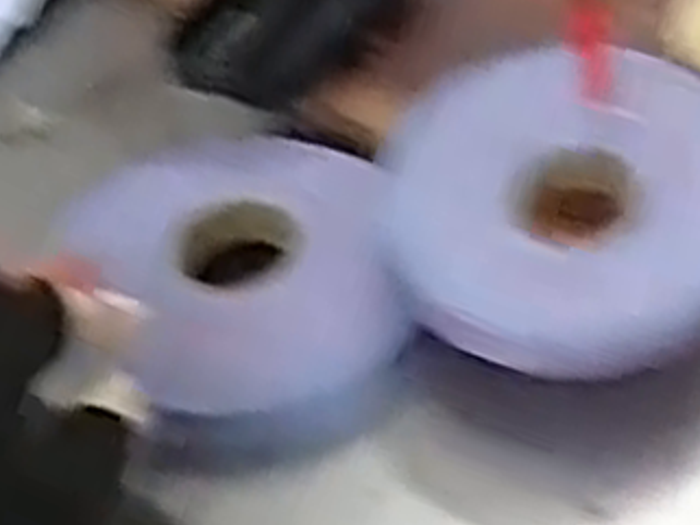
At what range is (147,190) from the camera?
1.847 ft

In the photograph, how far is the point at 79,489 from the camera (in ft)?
1.453

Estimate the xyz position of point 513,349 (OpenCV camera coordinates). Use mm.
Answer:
(48, 26, 507)

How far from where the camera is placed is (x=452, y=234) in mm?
518

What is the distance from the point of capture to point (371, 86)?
1.956ft

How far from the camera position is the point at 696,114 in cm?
51.7

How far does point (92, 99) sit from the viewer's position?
0.651 m

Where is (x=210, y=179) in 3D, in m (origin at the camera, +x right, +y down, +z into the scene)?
(-0.045, -0.027, 0.572)

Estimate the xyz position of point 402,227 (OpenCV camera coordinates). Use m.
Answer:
(0.016, -0.011, 0.522)

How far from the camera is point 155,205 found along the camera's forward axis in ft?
1.817

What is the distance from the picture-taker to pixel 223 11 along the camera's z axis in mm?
598

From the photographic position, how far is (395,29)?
603mm
